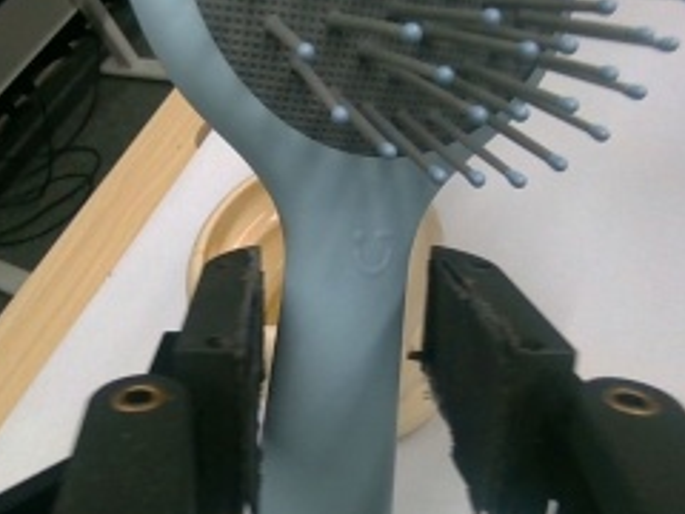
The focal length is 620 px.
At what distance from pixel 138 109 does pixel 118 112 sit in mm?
69

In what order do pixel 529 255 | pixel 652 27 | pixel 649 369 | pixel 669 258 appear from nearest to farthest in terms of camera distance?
pixel 649 369, pixel 669 258, pixel 529 255, pixel 652 27

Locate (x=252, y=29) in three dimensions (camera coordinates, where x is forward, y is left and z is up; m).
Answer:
(0.088, 0.013, 0.033)

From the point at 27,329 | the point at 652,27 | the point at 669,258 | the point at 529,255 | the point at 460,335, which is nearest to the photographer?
the point at 460,335

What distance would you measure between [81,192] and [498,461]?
1.718 metres

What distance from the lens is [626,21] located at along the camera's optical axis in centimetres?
38.2

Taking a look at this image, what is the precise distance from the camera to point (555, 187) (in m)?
0.333

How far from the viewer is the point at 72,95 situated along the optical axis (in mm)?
1914

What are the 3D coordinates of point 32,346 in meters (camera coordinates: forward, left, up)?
(0.412, 0.215, -0.062)

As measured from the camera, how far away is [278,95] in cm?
9.2

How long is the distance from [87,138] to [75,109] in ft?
0.560

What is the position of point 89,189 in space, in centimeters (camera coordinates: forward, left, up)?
(162.1, 68.3, 18.1)

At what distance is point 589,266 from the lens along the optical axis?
30.2 centimetres

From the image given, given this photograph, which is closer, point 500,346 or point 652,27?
point 500,346

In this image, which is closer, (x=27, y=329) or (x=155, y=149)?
(x=27, y=329)

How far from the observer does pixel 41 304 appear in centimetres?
43.3

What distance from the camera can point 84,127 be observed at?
1800 mm

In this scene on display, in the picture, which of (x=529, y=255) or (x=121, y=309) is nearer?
(x=529, y=255)

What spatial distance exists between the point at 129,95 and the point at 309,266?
190.2 cm

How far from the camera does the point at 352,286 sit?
9.4 centimetres

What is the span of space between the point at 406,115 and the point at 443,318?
3.1 centimetres

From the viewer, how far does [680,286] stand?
0.932 feet
